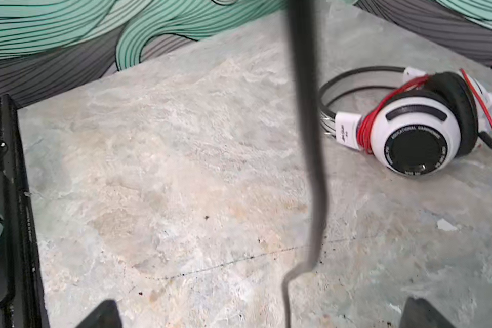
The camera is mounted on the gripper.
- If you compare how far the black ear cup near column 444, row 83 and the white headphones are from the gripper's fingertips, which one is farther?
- The black ear cup.
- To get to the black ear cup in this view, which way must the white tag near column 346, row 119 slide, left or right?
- Right.
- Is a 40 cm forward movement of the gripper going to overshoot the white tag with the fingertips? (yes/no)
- Yes.
